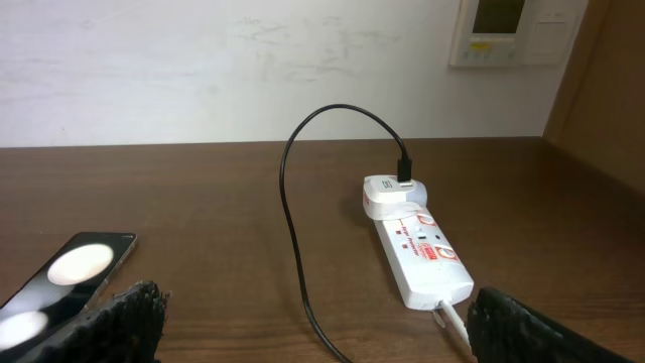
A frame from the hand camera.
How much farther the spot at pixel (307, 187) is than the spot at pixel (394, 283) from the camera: sixteen centimetres.
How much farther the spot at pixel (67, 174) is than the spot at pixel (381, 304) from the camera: nineteen centimetres.
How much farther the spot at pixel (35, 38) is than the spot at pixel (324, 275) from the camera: sixteen centimetres.
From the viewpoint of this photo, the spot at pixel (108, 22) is forty-nine centimetres away.
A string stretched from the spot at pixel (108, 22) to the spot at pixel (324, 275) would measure fifty centimetres.
